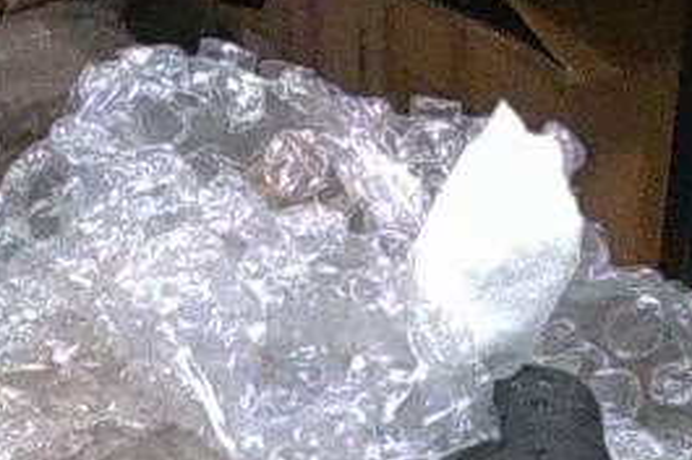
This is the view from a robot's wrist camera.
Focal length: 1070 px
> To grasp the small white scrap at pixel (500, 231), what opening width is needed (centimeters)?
about 1.3 centimeters
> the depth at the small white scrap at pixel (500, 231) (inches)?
about 3.4 inches
